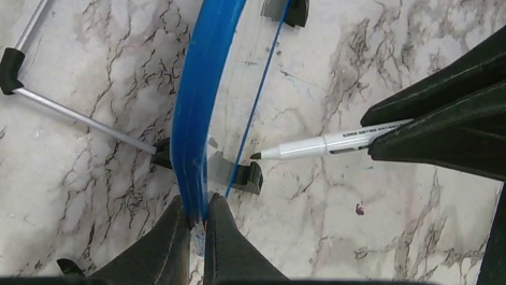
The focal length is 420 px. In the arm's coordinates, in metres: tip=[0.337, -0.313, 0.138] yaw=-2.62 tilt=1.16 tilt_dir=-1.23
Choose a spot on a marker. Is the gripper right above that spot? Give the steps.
Marker: at (348, 141)
Going straight down, the gripper lands at: (133, 229)
Gap right in the picture ≈ 0.069 m
Gap up in the picture ≈ 0.032 m
Picture right, in the arm's axes = (cos(yaw), sin(yaw)) = (cos(-2.62), sin(-2.62)) = (-0.867, -0.498)
Picture up, in the arm's axes = (-sin(yaw), cos(yaw)) = (0.498, -0.867)
Move = gap right × picture right + gap up × picture up = 0.069 × (-0.867, -0.498) + 0.032 × (0.498, -0.867) = (-0.044, -0.062) m
Goal = tip + move = (0.337, -0.313) + (-0.044, -0.062) = (0.293, -0.375) m
Distance to move = √((-0.044)² + (-0.062)²) = 0.076 m
Lined up (within 0.02 m)? 0.076 ≥ 0.02, so no
